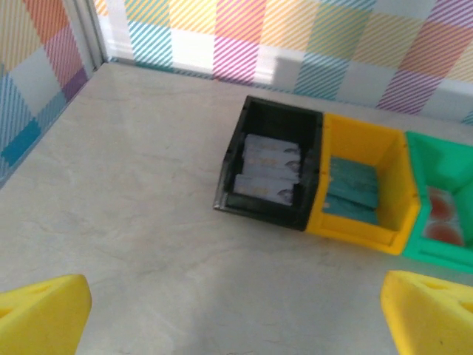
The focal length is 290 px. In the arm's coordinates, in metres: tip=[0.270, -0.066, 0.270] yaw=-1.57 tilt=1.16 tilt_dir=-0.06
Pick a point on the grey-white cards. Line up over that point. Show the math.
Grey-white cards: pixel (267, 171)
Where the gripper would land: below the picture
Offset right in the picture: about 0.084 m
Offset up in the picture: about 0.260 m
Picture right, in the arm's axes = (cos(yaw), sin(yaw)) = (cos(-1.57), sin(-1.57)) = (0.001, -1.000)
Picture up, in the arm's axes = (-sin(yaw), cos(yaw)) = (1.000, 0.001)
Move = offset right * picture right + offset up * picture up = 0.084 * (0.001, -1.000) + 0.260 * (1.000, 0.001) = (0.260, -0.084) m
Target = tip + move = (0.270, -0.066) + (0.260, -0.084) = (0.530, -0.150) m
Length of the move = sqrt(0.260^2 + (-0.084)^2) = 0.273 m
Lined up before the move (within 0.02 m)? 0.273 >= 0.02, so no
